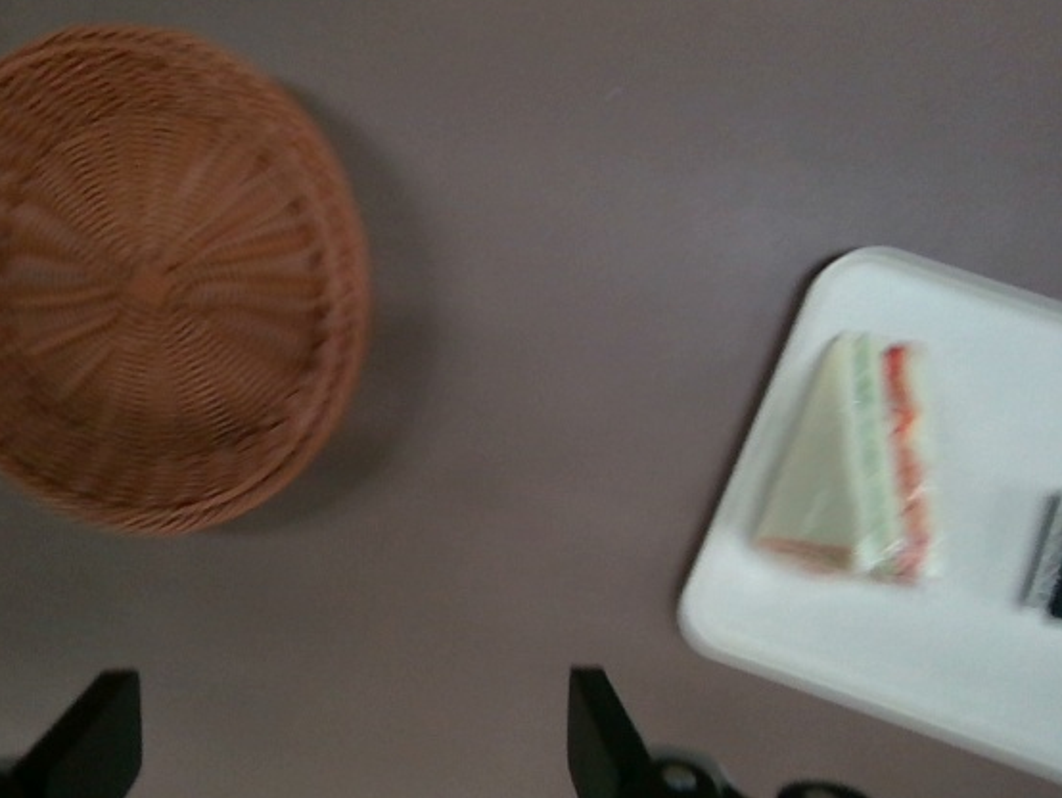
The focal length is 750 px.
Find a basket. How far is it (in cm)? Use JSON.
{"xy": [135, 254], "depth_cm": 46.7}
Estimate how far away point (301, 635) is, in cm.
51.2
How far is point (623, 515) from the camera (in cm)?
47.3
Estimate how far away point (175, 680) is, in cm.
53.0
